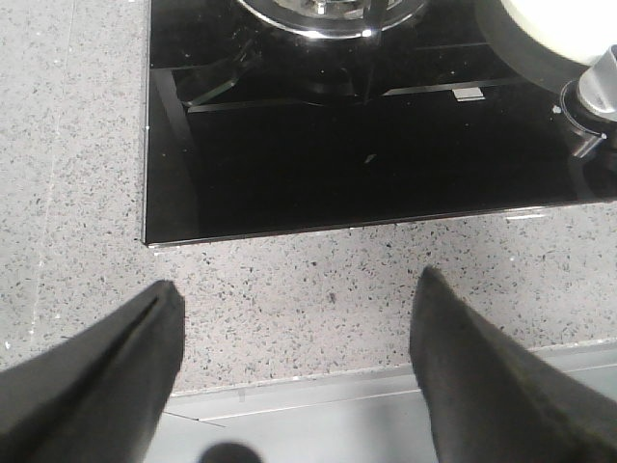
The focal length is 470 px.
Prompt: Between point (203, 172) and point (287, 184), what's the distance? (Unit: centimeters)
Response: 5.6 cm

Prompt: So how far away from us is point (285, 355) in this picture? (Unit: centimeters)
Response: 26.7 cm

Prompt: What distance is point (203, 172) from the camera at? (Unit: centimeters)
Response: 31.2 cm

